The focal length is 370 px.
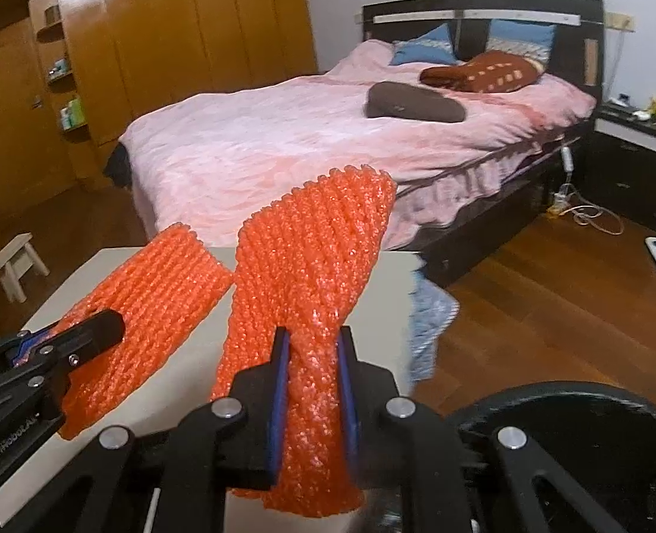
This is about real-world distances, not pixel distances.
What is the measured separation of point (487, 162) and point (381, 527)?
1.071 m

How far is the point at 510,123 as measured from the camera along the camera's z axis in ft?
3.361

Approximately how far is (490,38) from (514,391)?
81.02 inches

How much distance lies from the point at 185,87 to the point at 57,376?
320.6 cm

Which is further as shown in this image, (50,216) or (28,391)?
(50,216)

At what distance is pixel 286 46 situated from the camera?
3.007 m

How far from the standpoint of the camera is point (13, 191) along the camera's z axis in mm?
2459

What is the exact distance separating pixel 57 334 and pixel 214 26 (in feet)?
10.876

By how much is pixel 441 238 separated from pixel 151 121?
1373 millimetres

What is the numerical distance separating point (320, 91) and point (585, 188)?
1.366 metres

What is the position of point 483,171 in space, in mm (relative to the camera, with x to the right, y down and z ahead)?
(483, -289, 1026)

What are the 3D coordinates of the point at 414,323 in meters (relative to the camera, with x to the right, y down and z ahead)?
(0.097, 0.065, 0.398)

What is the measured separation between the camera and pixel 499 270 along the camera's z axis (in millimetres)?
1160

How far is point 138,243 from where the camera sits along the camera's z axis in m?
1.713

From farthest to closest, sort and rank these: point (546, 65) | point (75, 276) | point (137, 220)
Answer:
1. point (137, 220)
2. point (546, 65)
3. point (75, 276)

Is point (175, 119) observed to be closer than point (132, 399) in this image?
No

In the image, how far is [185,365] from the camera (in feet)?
1.183

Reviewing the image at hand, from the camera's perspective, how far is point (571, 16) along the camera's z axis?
4.007ft

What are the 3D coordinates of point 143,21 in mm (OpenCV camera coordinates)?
(-1481, -1977, 2182)

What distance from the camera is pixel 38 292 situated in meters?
1.438

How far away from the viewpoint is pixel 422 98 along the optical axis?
100.7cm

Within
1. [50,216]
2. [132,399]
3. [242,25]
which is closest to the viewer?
[132,399]

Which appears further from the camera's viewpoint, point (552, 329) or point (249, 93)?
point (249, 93)
